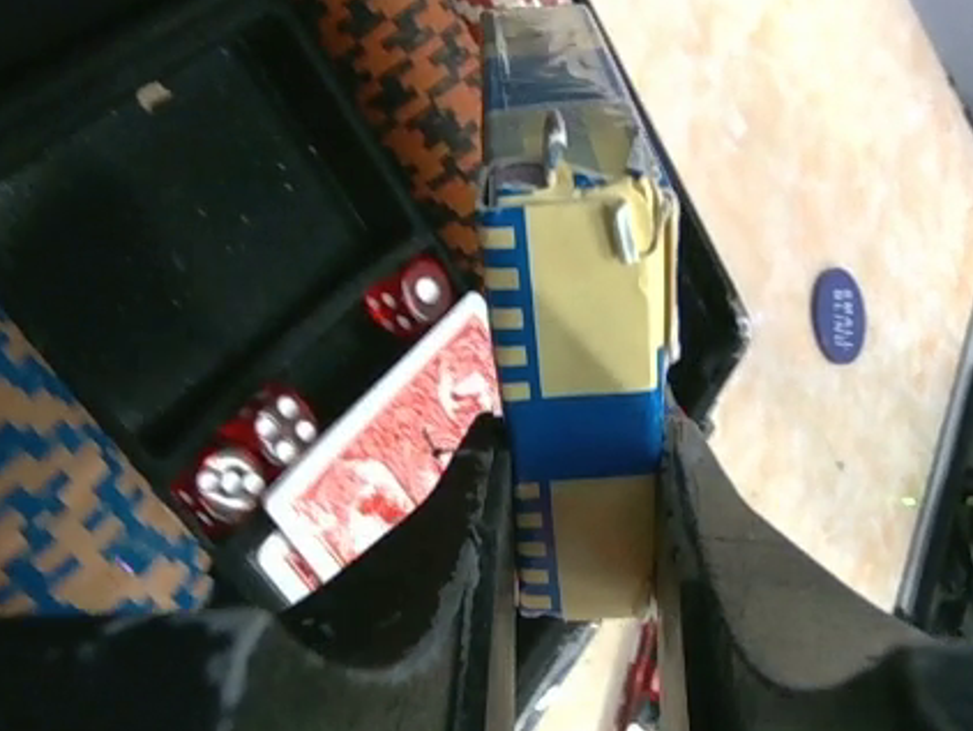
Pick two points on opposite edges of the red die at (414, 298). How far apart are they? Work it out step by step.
True size: about 2.2 cm
Endpoints: (378, 323), (445, 278)
Size in pixels = sqrt((445 - 378)^2 + (323 - 278)^2) = 81 px
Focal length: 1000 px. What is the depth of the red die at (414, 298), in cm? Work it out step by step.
Depth = focal length * true size / size in pixels = 1000 * 2.2 / 81 = 27.2 cm
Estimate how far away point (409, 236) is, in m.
0.276
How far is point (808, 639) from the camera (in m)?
0.071
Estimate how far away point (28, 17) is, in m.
0.190
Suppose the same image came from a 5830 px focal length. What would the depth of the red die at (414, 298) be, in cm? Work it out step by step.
Depth = focal length * true size / size in pixels = 5830 * 2.2 / 81 = 158.3 cm
